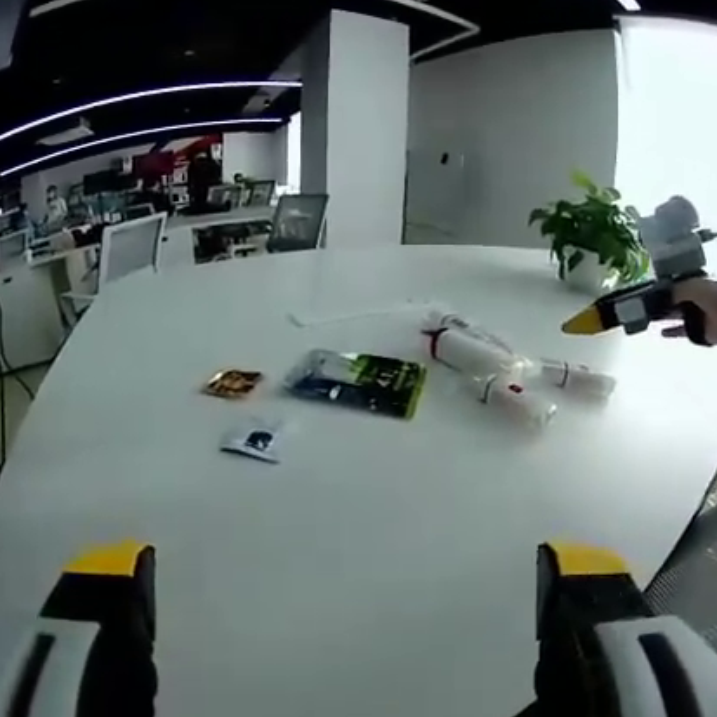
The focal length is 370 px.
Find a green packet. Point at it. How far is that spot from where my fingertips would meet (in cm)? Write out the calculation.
Where the fingertips would meet: pixel (343, 525), depth ≈ 12.4 cm
Green packet: pixel (365, 382), depth ≈ 43.6 cm
Ahead = object depth - fingertip depth = 43.6 - 12.4 = 31.2 cm
Right of the fingertips ≈ 2.0 cm
Down from the fingertips ≈ -5.2 cm
Distance = sqrt(ahead^2 + right^2 + down^2) = sqrt(31.2^2 + 2.0^2 + (-5.2)^2) = 31.7 cm
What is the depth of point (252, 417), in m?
0.380
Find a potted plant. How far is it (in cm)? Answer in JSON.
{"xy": [599, 254], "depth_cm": 80.6}
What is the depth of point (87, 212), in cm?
369.0
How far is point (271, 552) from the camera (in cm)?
24.3
